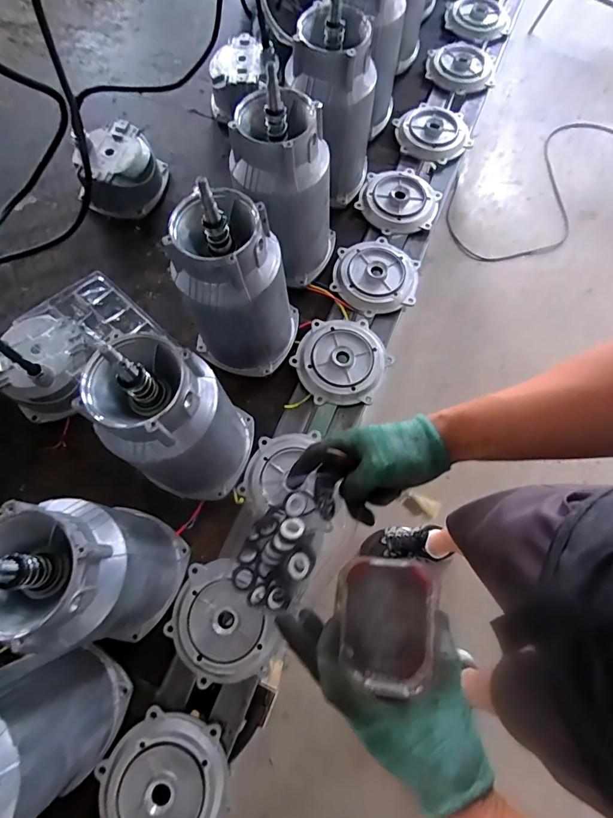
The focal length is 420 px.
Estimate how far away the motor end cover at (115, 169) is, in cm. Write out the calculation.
Edges: (122, 119), (122, 220)
True size ≈ 16.3 cm
Apparent size = 220 − 119 = 101 px
Distance = focal length × true size ÷ apparent size = 420 × 16.3 ÷ 101 = 67.8 cm
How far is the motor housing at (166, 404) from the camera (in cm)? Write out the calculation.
Edges: (82, 331), (251, 453)
True size ≈ 22.1 cm
Apparent size = √((251 − 82)² + (453 − 331)²) = 208 px
Distance = focal length × true size ÷ apparent size = 420 × 22.1 ÷ 208 = 44.6 cm
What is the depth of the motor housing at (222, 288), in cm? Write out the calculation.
Edges: (196, 180), (267, 376)
True size ≈ 24.9 cm
Apparent size = √((267 − 196)² + (376 − 180)²) = 208 px
Distance = focal length × true size ÷ apparent size = 420 × 24.9 ÷ 208 = 50.3 cm
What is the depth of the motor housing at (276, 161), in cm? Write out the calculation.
Edges: (271, 60), (288, 286)
True size ≈ 29.4 cm
Apparent size = √((288 − 271)² + (286 − 60)²) = 227 px
Distance = focal length × true size ÷ apparent size = 420 × 29.4 ÷ 227 = 54.4 cm
